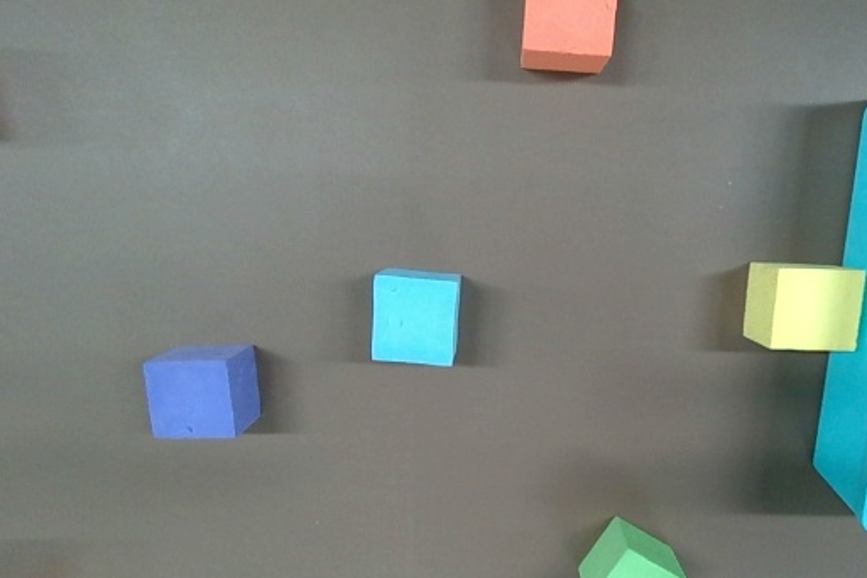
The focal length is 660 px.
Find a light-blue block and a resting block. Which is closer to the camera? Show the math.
Light-blue block: at (414, 303), depth: about 47.0 cm
Resting block: at (629, 573), depth: about 52.0 cm
Compare the depths: 47.0 < 52.0
Closer: light-blue block
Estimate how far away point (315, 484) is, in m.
0.561
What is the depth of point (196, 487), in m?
0.561
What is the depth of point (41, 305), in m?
0.523
